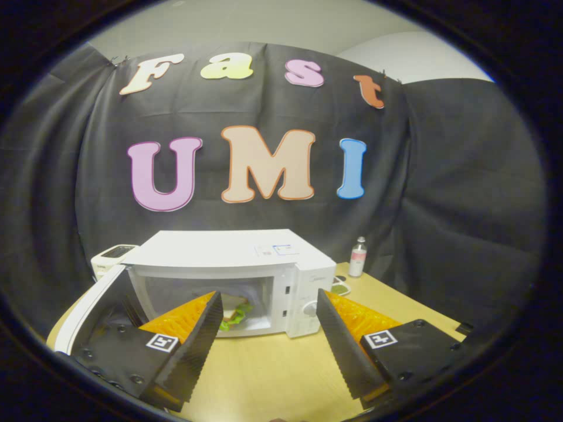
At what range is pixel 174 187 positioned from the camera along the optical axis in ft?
1.96

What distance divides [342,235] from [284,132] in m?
0.57

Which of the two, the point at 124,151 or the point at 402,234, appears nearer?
the point at 124,151

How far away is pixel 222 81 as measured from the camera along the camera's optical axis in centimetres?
56.9

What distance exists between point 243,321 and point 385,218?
0.90 metres

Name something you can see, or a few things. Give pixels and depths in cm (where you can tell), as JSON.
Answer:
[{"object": "white microwave oven", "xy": [232, 276], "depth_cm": 31.3}, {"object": "wooden table", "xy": [267, 369]}, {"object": "small bottle", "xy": [358, 257], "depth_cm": 71.7}]

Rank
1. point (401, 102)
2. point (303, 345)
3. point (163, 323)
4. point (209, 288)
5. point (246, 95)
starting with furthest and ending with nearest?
1. point (401, 102)
2. point (246, 95)
3. point (209, 288)
4. point (303, 345)
5. point (163, 323)

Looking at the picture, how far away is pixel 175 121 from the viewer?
550 mm

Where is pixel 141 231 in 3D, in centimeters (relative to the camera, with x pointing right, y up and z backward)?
(-53.2, -8.6, -57.7)

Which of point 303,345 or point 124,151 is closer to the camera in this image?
point 303,345

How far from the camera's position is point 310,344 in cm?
35.5

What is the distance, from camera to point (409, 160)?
89.0cm

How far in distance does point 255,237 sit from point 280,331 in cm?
28.8

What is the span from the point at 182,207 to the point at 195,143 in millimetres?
264

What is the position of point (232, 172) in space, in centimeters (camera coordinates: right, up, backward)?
(-16.9, 15.4, -63.6)

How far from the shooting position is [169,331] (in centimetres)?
6.9

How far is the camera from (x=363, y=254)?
714 millimetres

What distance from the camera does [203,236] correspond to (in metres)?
0.47
